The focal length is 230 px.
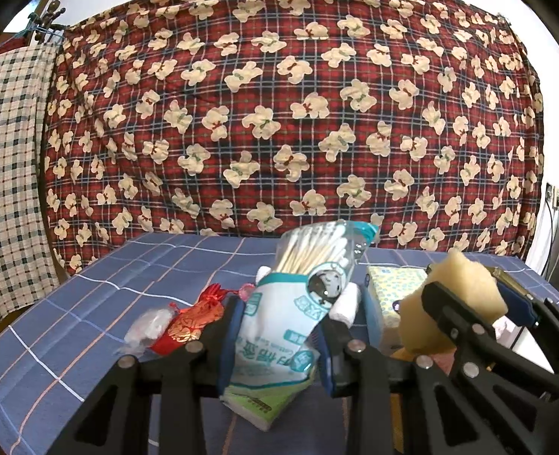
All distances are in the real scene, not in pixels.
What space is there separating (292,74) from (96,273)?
0.534 metres

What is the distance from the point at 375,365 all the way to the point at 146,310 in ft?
0.932

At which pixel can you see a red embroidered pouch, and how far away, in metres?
[192,322], 0.198 metres

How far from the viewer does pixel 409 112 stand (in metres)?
0.402

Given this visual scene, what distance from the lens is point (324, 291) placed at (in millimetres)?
102

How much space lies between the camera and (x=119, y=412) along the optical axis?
0.036 m

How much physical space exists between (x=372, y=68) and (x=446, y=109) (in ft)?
0.685

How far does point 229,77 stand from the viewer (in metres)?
0.401

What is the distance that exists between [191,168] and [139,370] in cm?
46.7

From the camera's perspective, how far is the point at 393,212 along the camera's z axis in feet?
1.592

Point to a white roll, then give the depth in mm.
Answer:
[346,307], 246 mm

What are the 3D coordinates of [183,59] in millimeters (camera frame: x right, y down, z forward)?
(-218, -396, 400)

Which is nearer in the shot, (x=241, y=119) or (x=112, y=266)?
(x=112, y=266)

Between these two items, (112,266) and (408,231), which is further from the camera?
(408,231)

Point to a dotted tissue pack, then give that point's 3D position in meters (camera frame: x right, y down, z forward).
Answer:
(392, 292), at (0.125, 0.069, 0.226)

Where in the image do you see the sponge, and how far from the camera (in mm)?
(469, 280), 93 mm

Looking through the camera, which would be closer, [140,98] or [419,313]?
[419,313]

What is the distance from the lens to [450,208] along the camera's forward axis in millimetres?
472

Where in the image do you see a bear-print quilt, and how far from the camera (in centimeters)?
(282,118), 42.4 centimeters

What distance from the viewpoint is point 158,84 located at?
1.340ft

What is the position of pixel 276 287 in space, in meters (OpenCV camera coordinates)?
(-0.002, 0.029, 0.108)

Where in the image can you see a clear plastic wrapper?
[146, 326]

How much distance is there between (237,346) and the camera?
0.090 m
